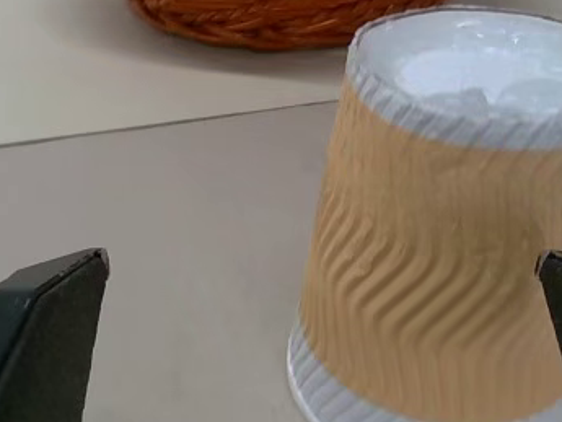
Give an estimate of the distance between the point at <237, 312> and the point at <414, 241>.
A. 24.7cm B. 14.0cm C. 43.8cm D. 7.9cm
D.
Pick the farther one: the point at <554, 404> or the point at <500, 281>.
A. the point at <554, 404> B. the point at <500, 281>
A.
Can you measure the point at <398, 238> to the point at <209, 64>?
A. 10.4cm B. 4.9cm C. 22.3cm D. 2.3cm
C.
How far does the point at <237, 312> lie from the point of view of this shot?
A. 18.2cm B. 44.2cm C. 28.3cm
A.
